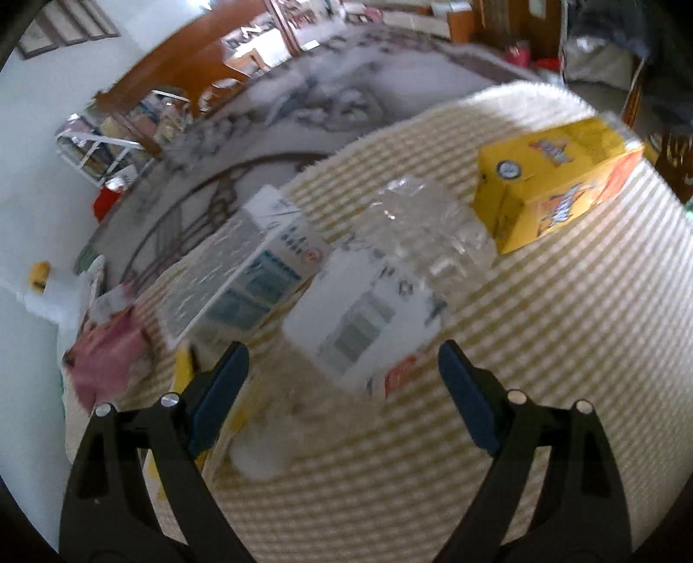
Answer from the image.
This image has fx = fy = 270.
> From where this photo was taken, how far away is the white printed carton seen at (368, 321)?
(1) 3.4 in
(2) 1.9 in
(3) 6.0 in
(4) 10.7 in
(1)
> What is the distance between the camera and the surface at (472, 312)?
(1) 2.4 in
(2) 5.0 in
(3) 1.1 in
(2)
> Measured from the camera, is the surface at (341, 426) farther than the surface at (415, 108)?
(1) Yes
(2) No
(2)
